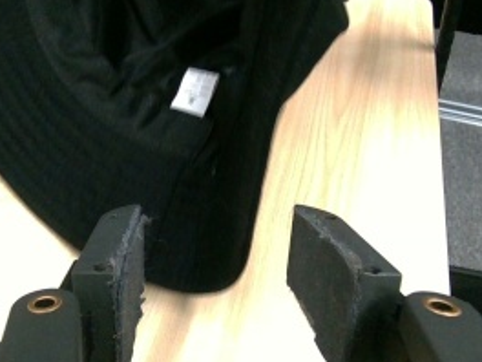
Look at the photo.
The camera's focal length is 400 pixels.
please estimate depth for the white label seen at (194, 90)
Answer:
275 mm or so.
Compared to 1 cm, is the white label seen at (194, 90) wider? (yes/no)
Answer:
yes
